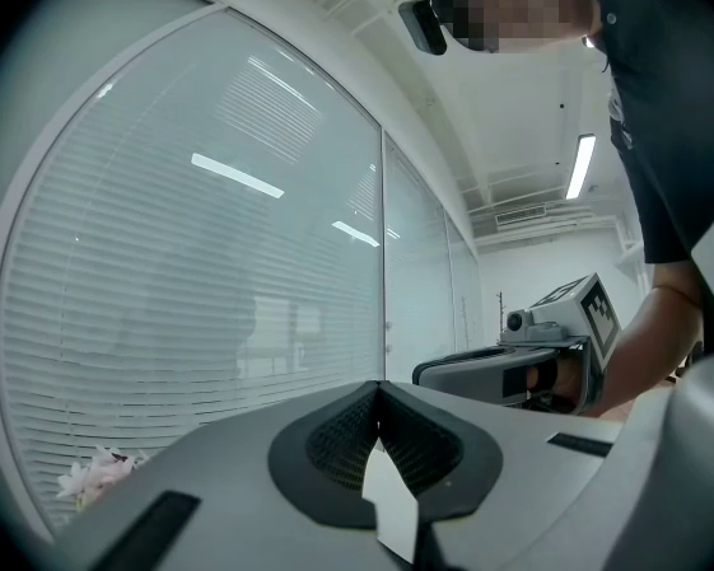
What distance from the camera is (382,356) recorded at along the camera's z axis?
740 millimetres

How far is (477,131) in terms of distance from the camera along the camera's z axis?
5.418 ft

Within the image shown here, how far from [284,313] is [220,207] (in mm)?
300

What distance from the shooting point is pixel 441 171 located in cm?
193.5

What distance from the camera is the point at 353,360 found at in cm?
63.6

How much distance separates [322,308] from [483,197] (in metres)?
3.421

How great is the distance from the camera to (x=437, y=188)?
5.380 feet

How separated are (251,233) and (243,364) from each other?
31.0cm

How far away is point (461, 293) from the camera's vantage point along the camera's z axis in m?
1.833

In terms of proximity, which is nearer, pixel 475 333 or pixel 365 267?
pixel 365 267

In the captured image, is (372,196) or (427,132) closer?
(372,196)

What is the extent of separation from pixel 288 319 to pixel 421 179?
150.4 cm

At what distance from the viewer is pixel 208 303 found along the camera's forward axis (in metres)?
0.356

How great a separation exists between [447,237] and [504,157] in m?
1.704

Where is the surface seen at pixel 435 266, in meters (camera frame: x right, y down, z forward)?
(0.572, -0.141, 1.319)

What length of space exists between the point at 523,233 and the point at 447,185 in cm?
185.5

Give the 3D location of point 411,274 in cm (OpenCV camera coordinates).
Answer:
(29.6, -6.3, 101.1)

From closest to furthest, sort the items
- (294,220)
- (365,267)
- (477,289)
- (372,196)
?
(294,220) → (365,267) → (372,196) → (477,289)

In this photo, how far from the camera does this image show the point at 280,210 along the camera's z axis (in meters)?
0.505

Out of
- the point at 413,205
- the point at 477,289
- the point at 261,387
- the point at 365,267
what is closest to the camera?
the point at 261,387

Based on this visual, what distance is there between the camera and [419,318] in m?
1.011

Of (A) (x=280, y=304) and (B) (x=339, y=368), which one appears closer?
(A) (x=280, y=304)

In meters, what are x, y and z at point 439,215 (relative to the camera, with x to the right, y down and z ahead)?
(0.755, -0.654, 1.616)
